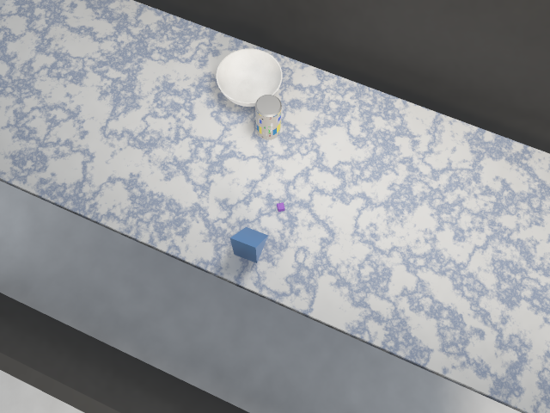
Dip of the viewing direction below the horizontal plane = 69 degrees
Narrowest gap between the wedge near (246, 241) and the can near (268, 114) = 251 mm
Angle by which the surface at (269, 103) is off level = 0 degrees
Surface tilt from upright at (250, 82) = 88 degrees
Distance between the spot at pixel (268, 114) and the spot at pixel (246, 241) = 326 mm
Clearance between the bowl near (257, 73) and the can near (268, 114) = 17 mm
